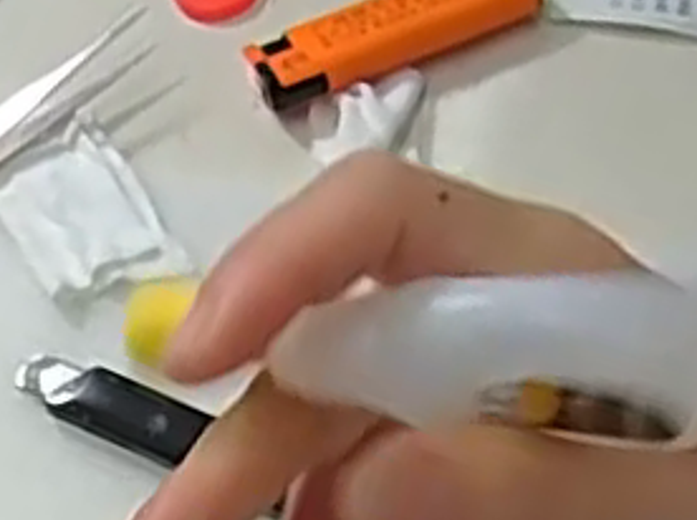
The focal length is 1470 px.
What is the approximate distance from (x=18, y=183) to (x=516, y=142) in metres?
0.132

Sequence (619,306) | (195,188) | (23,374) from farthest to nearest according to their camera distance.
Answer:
1. (195,188)
2. (23,374)
3. (619,306)

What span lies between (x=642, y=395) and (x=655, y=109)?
0.640 feet

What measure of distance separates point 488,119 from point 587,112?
2.6 cm

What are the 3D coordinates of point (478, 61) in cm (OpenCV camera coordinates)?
(3.5, -5.4, 40.5)

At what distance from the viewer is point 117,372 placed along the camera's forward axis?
35.2 cm

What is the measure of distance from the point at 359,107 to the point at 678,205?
85mm

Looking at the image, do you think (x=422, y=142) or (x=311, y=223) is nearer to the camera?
(x=311, y=223)

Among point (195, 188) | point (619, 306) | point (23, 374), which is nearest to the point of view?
point (619, 306)

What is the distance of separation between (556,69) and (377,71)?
0.048 meters

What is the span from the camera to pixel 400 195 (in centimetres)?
21.7

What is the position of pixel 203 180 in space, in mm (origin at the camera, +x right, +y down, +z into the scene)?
(-39, -21, 391)

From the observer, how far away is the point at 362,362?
22.2cm

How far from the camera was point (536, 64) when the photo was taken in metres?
0.403

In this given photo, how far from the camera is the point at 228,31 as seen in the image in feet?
1.378

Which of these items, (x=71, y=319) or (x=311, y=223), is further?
(x=71, y=319)

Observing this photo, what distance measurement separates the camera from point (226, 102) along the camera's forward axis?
407 mm

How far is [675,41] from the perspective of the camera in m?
0.401

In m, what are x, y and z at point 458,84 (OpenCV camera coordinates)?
(0.030, -0.048, 0.402)

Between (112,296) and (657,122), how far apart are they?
148 mm

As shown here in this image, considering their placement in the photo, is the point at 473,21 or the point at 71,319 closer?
the point at 71,319

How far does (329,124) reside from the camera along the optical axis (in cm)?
39.4

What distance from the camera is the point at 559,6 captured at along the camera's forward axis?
41.2cm
